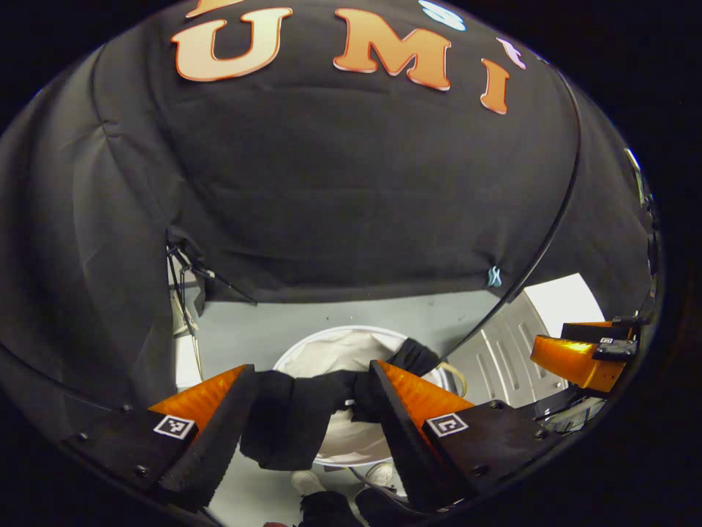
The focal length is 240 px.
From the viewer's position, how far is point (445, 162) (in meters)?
0.697

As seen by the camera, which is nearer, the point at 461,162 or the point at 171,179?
the point at 171,179

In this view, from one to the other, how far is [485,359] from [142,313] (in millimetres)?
1273

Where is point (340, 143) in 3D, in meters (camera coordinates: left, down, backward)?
(0.016, -0.399, -0.603)

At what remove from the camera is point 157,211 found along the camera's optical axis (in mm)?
591

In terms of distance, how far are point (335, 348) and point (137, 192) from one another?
2.724 ft

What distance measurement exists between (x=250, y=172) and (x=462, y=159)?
0.724 meters

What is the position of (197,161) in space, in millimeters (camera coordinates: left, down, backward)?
(457, -370, -545)

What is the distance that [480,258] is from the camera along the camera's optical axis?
1.192m

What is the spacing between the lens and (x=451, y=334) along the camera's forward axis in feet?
3.736

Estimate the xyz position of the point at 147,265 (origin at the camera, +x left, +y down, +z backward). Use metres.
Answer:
(0.707, 0.003, -0.591)

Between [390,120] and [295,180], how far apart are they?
0.366 m

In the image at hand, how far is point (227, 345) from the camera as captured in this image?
896 millimetres

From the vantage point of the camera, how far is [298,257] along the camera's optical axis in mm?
948

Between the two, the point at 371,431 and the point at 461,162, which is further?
the point at 461,162

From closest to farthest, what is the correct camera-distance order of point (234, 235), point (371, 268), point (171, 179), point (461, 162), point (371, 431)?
point (371, 431), point (171, 179), point (461, 162), point (234, 235), point (371, 268)

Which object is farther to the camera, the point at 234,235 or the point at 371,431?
the point at 234,235

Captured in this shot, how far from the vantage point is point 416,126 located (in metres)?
0.581

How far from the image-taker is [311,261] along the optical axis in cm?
97.8

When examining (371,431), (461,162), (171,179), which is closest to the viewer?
(371,431)

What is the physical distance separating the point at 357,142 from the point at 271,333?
0.949m

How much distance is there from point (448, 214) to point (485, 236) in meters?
0.332

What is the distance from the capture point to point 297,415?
315mm
